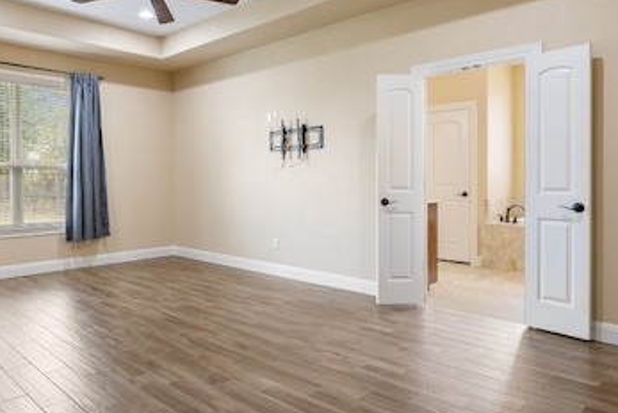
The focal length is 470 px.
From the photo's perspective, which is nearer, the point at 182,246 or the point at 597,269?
the point at 597,269

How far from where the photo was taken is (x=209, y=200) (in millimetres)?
6856

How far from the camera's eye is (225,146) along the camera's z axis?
6599 mm

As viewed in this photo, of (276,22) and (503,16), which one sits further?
(276,22)

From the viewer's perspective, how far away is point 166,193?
7292mm

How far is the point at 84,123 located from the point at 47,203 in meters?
1.21

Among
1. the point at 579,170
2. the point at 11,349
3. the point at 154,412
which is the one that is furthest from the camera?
the point at 579,170

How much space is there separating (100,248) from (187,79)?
290cm

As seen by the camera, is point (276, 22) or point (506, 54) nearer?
point (506, 54)

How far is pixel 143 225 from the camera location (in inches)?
274

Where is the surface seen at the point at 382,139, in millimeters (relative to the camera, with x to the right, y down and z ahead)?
(667, -669, 4804)

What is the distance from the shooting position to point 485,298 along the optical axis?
5300 millimetres

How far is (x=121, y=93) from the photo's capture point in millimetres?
6591

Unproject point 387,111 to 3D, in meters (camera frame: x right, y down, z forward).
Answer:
(0.72, -0.94, 4.78)

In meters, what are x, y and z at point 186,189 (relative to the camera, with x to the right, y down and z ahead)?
(-1.96, -0.27, 7.17)

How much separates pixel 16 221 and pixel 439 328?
505cm

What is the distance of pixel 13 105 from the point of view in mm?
5408

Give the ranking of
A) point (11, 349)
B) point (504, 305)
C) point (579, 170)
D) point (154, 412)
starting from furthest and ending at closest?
point (504, 305)
point (579, 170)
point (11, 349)
point (154, 412)

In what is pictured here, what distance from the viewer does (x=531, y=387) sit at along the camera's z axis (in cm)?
309

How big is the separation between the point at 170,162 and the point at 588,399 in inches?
237

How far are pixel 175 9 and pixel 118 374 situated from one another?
4183 millimetres

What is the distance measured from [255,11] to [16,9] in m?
2.73

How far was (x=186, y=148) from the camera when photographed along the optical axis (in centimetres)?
713
